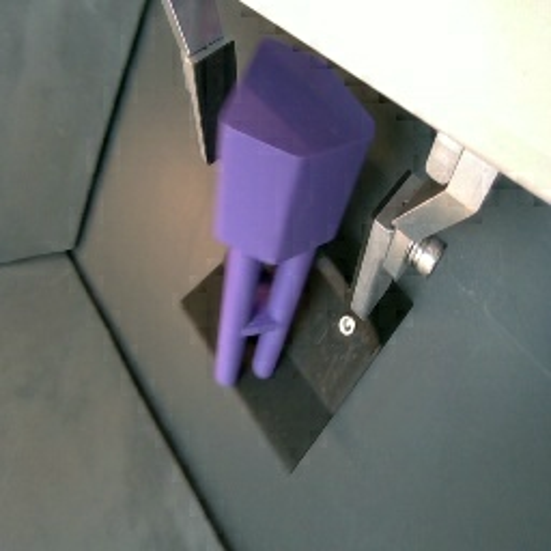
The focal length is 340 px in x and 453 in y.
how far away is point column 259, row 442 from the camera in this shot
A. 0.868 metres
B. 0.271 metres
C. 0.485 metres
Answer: B
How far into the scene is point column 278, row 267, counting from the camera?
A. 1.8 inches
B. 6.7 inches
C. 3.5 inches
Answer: B
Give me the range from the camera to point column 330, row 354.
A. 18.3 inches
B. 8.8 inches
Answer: B
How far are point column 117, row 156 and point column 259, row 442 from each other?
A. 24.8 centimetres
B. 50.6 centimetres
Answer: A
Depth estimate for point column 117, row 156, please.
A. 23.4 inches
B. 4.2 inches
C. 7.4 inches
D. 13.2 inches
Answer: D
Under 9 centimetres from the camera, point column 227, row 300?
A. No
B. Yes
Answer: A
